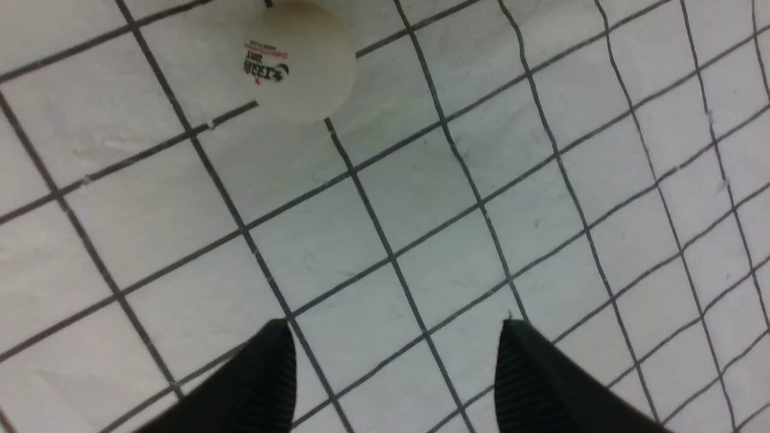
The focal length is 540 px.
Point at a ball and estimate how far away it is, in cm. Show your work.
Position in the image: (298, 47)
Edges: (243, 61), (355, 61)
Apparent size = 355 - 243 = 112 px
Real size ~ 4.1 cm
Depth = focal length * real size / apparent size = 540 * 4.1 / 112 = 19.8 cm
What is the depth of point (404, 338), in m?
0.23
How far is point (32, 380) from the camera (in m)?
0.18
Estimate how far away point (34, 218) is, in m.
0.18
